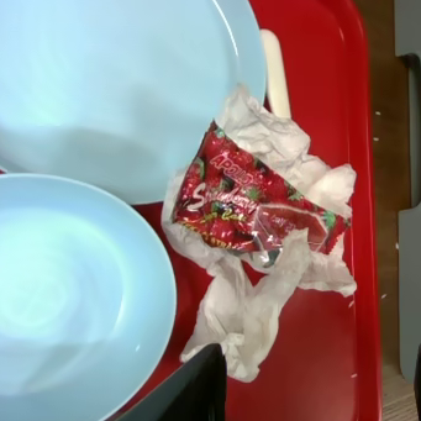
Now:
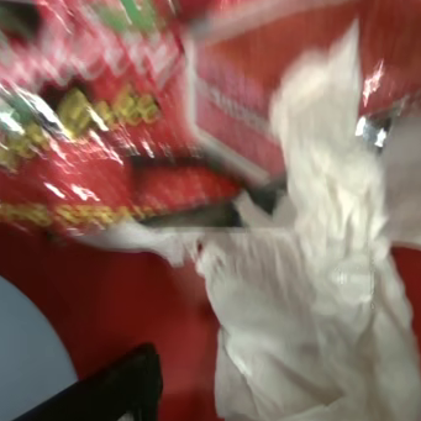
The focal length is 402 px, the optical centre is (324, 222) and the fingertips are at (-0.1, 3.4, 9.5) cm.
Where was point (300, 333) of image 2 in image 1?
[234, 309]
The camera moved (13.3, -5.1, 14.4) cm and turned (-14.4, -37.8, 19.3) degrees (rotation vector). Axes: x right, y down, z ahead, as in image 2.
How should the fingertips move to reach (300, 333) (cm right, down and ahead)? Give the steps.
Match in image 1: (234, 309)
Lens distortion: small
Corrected for the turn = (234, 309) rotated by (14.4, 37.8, -19.3) degrees = (527, 186)
Parallax in x = 527 - 300 = 227 px
Pixels from centre = 527 - 324 = 203 px
Depth = (focal length * move right - pixels from centre * move ahead) / parallax = (402 * 13.3 - 203 * 14.4) / 227 = (5346.6 - 2923.2) / 227 = 2423.4 / 227 = 10.7 cm
Right of the camera = (x - centre x) * depth / focal length = (300 - 324) * 10.7 / 402 = -0.6 cm
Down from the camera = (y - centre y) * depth / focal length = (333 - 222) * 10.7 / 402 = 3.0 cm
Offset = (right, down, depth) - fingertips = (-0.6, 3.0, 10.7) - (-0.1, 3.4, 9.5) = (-0.5, -0.4, 1.2) cm
If I closed now, would that point be between the fingertips? maybe
